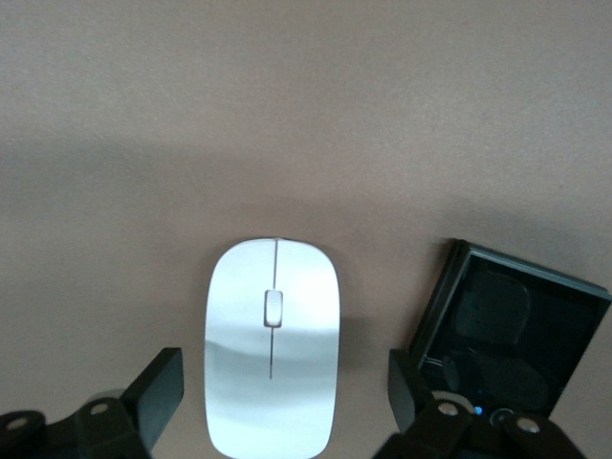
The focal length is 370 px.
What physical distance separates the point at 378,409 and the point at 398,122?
13.8 centimetres

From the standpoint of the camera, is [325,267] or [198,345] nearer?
[325,267]

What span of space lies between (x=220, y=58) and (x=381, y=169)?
0.267 ft

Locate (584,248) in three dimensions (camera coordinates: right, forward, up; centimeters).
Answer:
(12.8, 17.0, -0.7)

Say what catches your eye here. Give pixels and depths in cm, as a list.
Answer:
- white mouse [273, 345]: 15.4 cm

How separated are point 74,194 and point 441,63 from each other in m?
0.167

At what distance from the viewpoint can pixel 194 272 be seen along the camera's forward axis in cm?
16.9

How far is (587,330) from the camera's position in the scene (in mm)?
165

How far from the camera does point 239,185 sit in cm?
16.1

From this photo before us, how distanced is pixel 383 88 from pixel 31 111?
148 millimetres

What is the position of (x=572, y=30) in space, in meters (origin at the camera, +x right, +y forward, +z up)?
(0.109, 0.152, 0.084)

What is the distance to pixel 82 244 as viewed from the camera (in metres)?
0.165

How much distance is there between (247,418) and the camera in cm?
16.3

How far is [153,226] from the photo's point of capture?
0.164m

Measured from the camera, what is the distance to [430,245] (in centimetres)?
16.8

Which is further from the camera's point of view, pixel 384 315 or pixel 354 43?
pixel 384 315

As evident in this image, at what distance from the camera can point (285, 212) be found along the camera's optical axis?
0.164 meters
